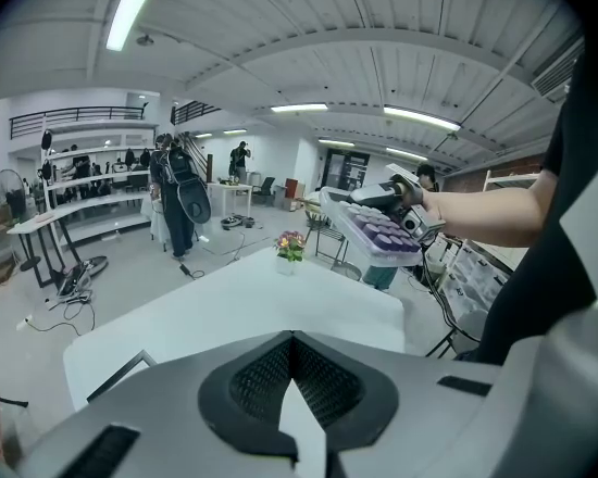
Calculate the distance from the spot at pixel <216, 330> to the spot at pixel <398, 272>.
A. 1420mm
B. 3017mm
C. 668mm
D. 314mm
B
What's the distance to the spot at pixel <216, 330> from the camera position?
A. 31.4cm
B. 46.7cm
A
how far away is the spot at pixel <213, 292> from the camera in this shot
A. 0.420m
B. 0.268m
A
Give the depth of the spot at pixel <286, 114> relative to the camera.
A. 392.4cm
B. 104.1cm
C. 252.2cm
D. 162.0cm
A
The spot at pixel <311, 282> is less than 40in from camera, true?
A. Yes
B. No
A
